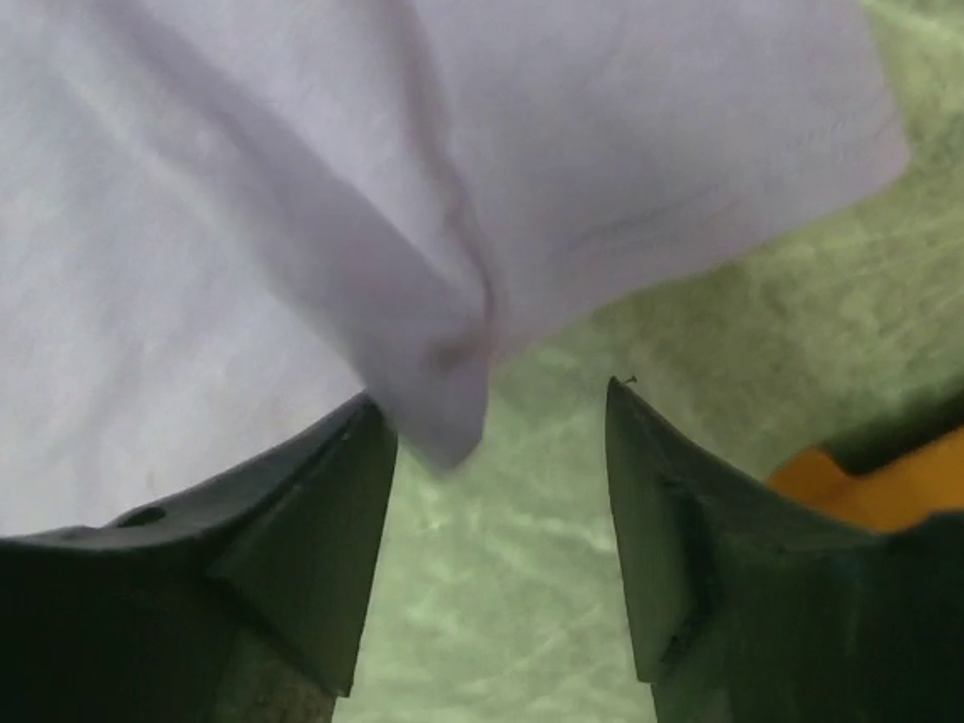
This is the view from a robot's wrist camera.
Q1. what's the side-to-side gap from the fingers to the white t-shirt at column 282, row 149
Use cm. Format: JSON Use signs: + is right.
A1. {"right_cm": -4.6}

